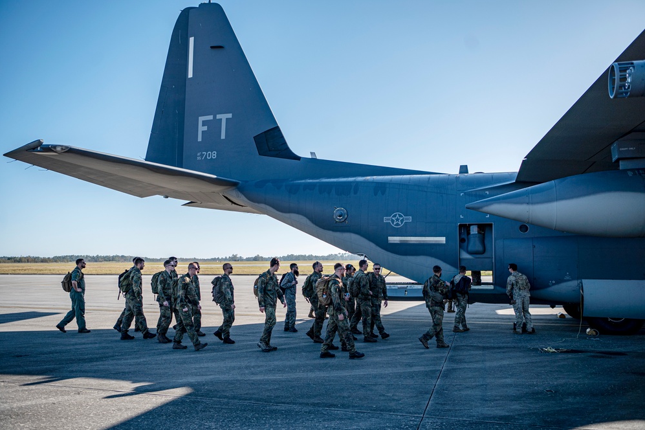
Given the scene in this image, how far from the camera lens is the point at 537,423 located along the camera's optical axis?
4.60 metres

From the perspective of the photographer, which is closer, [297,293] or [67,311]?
[67,311]

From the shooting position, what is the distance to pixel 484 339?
9764 mm

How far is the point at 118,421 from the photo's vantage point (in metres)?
4.77

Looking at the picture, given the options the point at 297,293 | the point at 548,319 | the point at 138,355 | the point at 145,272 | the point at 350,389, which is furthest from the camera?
the point at 145,272

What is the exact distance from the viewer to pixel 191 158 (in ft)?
49.2

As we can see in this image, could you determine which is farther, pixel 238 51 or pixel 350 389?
pixel 238 51

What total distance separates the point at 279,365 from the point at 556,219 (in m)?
5.60

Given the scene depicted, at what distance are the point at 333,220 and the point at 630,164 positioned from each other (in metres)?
6.72

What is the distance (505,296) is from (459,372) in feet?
16.1

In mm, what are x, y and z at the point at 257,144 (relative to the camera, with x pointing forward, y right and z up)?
(14282, -1961, 2126)

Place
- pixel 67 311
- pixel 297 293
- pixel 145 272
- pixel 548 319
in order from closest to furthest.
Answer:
pixel 548 319 < pixel 67 311 < pixel 297 293 < pixel 145 272

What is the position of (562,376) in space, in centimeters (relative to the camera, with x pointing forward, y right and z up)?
(648, 330, -222)

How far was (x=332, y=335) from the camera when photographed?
8.05 metres

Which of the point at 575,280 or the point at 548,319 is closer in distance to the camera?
the point at 575,280

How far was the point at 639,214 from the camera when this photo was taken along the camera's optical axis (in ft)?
26.8

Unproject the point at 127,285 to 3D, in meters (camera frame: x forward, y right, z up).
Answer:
(10.37, -4.28, -1.56)

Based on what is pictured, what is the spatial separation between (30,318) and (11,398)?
9.60 meters

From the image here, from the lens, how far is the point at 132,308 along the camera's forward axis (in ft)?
33.5

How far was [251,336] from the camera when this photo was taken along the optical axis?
10.4m

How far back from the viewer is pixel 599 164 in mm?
9997

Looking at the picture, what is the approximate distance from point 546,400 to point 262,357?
449 cm

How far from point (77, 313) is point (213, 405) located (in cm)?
746
